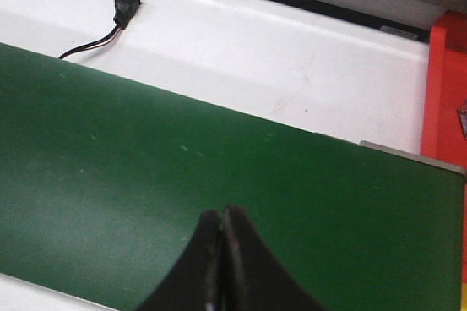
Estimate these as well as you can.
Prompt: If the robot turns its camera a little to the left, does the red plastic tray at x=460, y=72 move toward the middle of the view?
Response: no

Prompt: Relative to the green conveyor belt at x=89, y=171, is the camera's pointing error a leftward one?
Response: no

